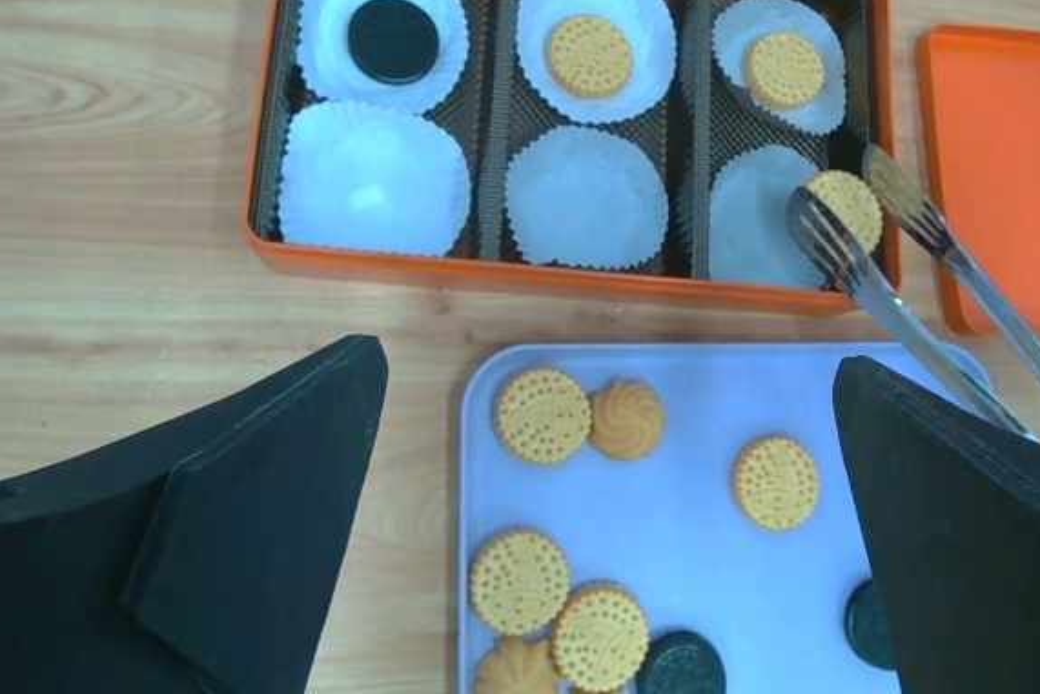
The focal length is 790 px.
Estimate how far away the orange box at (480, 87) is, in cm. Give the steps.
Real span: about 31.6 cm
Edge pixels: (267, 54), (862, 148)
Span in pixels = sqrt((862 - 267)^2 + (148 - 54)^2) = 602 px
Distance = focal length * real span / span in pixels = 790 * 31.6 / 602 = 41.5 cm
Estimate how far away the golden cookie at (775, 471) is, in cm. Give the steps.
Real span: about 4.8 cm
Edge pixels: (775, 436), (775, 529)
Span in pixels = 529 - 436 = 93 px
Distance = focal length * real span / span in pixels = 790 * 4.8 / 93 = 40.8 cm
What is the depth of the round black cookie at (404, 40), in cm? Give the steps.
Real span: about 4.5 cm
Edge pixels: (348, 40), (438, 40)
Span in pixels = 438 - 348 = 90 px
Distance = focal length * real span / span in pixels = 790 * 4.5 / 90 = 39.5 cm
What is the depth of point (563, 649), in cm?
37.1
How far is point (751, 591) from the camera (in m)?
0.410
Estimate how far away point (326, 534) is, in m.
0.122
